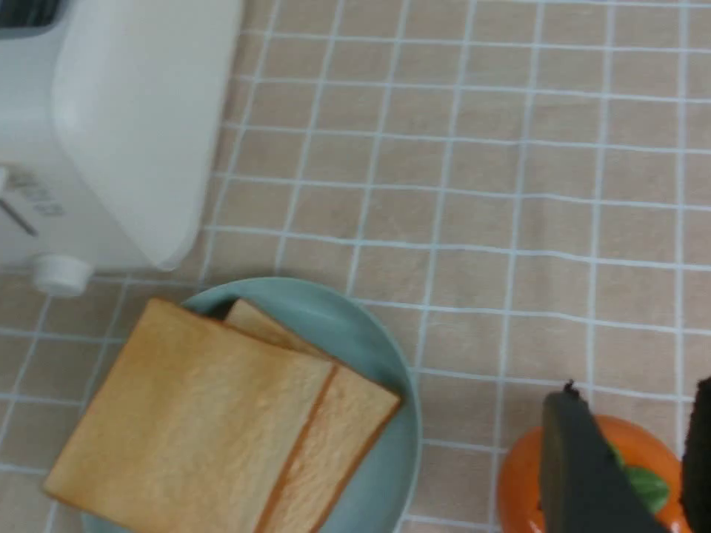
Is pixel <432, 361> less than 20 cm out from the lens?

No.

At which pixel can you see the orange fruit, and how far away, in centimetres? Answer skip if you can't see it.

<521, 481>, 30.9 cm

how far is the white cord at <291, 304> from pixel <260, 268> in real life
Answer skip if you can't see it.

skip

